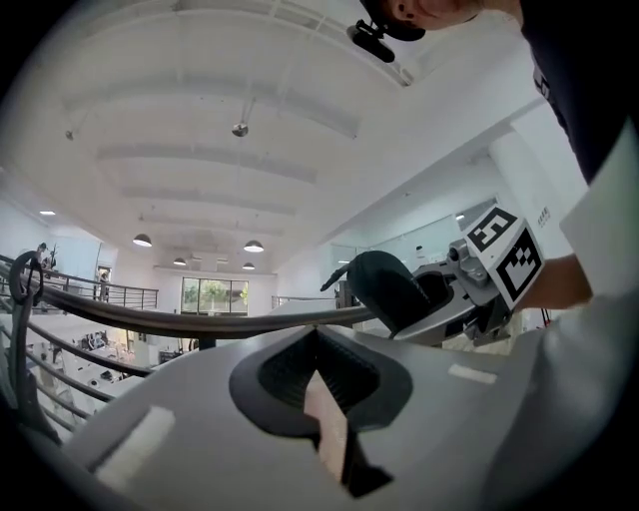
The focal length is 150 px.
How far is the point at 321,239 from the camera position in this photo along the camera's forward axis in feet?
10.533

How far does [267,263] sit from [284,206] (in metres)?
3.620

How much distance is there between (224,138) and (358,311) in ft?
11.826

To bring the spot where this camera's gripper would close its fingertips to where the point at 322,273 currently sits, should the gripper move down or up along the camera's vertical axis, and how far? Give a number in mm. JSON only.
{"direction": "down", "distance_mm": 442}

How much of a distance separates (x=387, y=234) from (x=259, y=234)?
462.6cm

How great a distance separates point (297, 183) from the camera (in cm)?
373.5

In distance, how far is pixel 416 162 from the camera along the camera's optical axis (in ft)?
4.298

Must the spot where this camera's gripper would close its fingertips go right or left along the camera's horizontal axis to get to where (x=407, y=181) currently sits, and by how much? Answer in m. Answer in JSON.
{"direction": "right", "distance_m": 1.015}

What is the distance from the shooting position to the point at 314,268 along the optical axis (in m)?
3.854

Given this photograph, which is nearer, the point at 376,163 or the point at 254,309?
the point at 376,163

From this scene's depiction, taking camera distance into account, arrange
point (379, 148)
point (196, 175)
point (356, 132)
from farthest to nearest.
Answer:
point (196, 175)
point (356, 132)
point (379, 148)

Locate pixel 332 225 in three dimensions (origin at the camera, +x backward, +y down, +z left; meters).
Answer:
(-2.817, -0.547, -0.308)

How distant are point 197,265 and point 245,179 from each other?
534.8cm

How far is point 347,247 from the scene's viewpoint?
446.9 cm

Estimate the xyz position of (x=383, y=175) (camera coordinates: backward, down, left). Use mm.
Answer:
(-1741, -1030, -878)

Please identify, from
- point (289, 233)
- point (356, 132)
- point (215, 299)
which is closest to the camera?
point (356, 132)

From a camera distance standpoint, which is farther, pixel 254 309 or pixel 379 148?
pixel 254 309

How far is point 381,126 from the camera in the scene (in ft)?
5.614

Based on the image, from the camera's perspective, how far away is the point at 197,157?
2.393m

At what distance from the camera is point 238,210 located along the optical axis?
4.354m

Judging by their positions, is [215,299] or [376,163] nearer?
[376,163]

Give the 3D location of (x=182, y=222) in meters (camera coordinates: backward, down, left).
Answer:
(-4.305, -1.146, 4.864)

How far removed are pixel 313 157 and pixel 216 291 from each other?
7.163 metres

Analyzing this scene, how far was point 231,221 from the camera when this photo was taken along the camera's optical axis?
490.9 centimetres

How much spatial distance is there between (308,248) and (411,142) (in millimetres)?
3131

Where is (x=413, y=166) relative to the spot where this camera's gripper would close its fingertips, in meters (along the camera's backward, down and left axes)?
(-1.237, -1.019, -1.060)

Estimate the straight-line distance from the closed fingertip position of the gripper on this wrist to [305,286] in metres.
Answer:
4.249
